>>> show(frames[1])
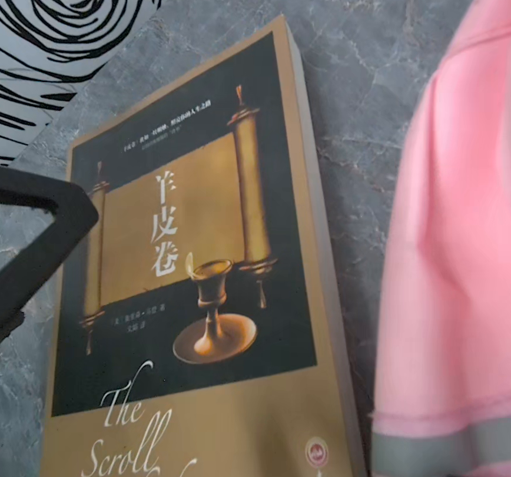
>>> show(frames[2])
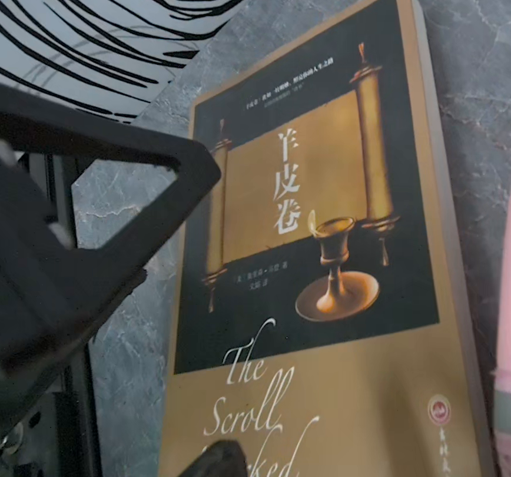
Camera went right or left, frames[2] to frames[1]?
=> Right.
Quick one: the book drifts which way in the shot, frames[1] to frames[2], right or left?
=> Right.
